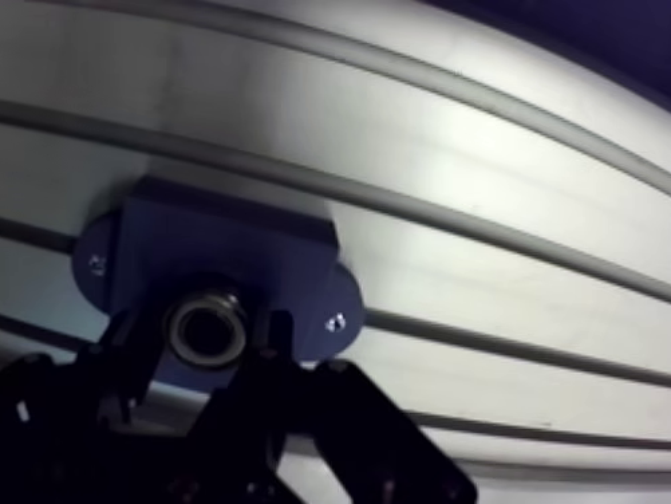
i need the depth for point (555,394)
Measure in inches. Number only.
9.6

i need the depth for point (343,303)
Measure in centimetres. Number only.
19.9

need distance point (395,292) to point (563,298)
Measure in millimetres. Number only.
81

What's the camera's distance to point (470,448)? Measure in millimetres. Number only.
257

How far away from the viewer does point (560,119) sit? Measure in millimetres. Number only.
188

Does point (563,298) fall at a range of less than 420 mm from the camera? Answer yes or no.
Yes.

